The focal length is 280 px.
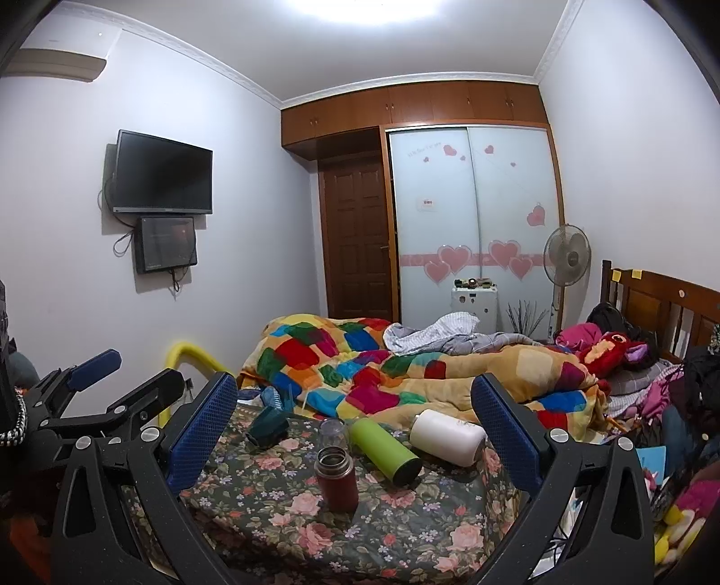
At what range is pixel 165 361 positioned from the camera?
1279 millimetres

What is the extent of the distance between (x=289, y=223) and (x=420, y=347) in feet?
6.69

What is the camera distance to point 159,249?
1.20 meters

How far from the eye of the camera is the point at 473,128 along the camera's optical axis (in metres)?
1.90

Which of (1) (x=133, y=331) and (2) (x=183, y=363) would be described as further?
(2) (x=183, y=363)

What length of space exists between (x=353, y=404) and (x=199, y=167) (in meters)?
1.59

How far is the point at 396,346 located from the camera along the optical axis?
1.24 m

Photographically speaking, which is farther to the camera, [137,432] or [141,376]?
[141,376]

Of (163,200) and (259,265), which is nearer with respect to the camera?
(163,200)

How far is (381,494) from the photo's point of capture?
396 mm

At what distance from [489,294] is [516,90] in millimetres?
1915

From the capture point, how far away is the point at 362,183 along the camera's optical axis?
2909 mm

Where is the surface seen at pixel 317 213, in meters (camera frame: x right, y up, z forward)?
(-0.384, 0.983, 3.135)

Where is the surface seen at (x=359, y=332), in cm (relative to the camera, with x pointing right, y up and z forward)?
(4.2, -16.9, 133.3)

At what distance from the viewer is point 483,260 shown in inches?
83.52

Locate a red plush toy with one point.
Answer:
(607, 356)

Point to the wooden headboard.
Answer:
(665, 306)

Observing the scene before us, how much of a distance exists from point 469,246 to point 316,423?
78.69 inches

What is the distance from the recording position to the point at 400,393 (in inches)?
34.67
